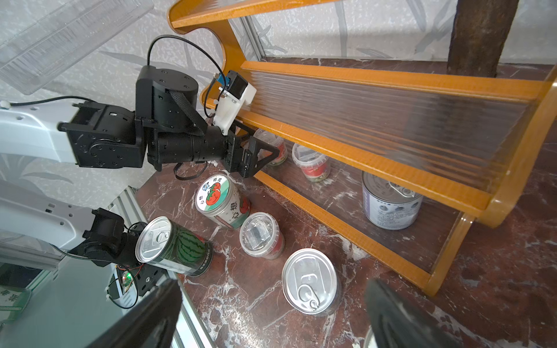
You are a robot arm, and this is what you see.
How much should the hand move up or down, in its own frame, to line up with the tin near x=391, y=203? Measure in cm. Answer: down by 4.7 centimeters
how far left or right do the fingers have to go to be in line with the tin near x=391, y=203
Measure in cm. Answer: right by 14.4 centimeters
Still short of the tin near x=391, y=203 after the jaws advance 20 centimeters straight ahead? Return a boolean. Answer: false
